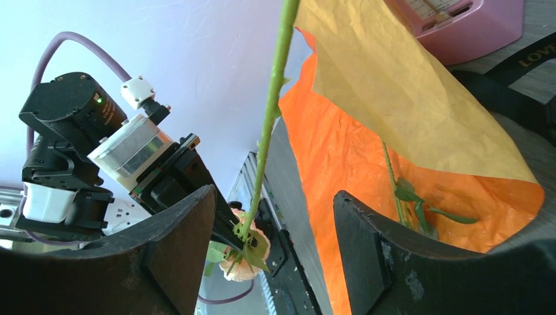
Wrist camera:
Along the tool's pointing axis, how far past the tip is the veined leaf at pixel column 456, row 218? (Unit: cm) 6.4
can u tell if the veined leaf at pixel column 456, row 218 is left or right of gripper right
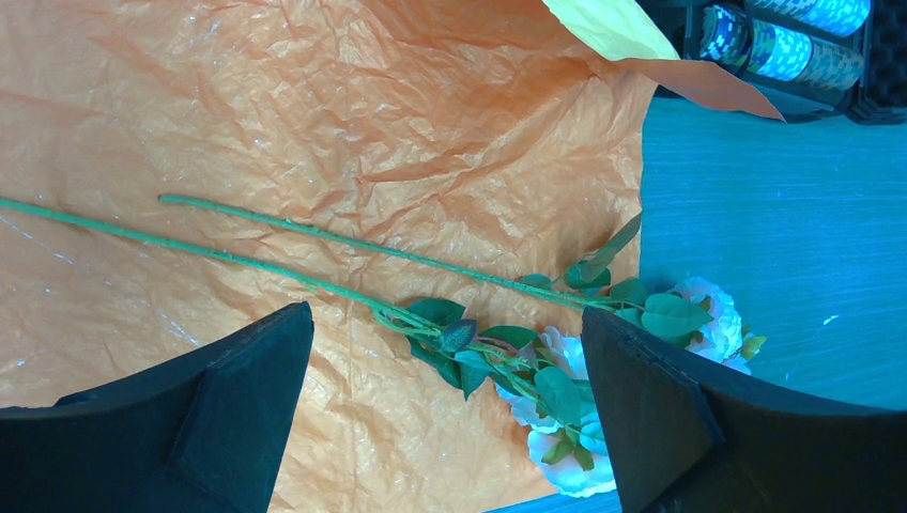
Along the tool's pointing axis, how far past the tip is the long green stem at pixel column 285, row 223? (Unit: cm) 12.6
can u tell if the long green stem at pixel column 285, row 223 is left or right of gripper left
